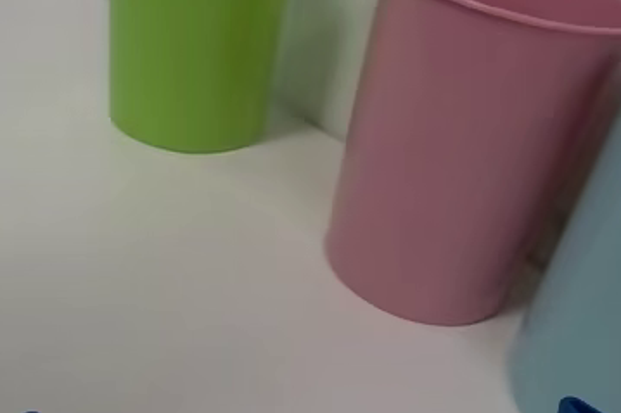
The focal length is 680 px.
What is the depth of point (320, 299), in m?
0.485
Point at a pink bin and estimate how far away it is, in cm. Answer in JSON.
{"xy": [469, 99], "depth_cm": 38.4}
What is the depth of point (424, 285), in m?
0.464
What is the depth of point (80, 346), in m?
0.409
